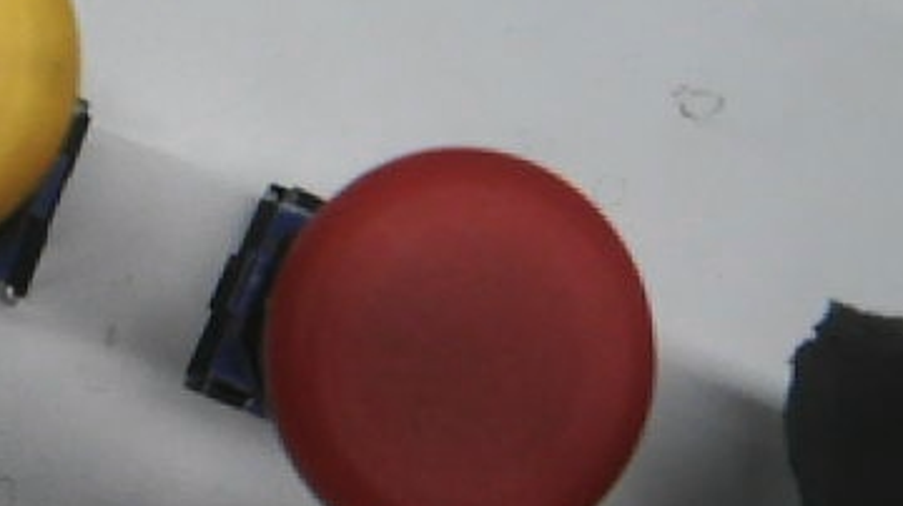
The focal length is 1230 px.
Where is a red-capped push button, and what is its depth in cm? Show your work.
Location: (462, 334)
Edges: (285, 443), (635, 268)
Apparent span = √((635 - 285)² + (443 - 268)²) = 391 px
Actual span ≈ 3.8 cm
Depth = focal length · actual span / apparent span = 1230 · 3.8 / 391 = 12.0 cm
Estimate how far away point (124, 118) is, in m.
0.185
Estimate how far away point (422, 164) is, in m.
0.118
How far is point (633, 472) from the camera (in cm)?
19.5
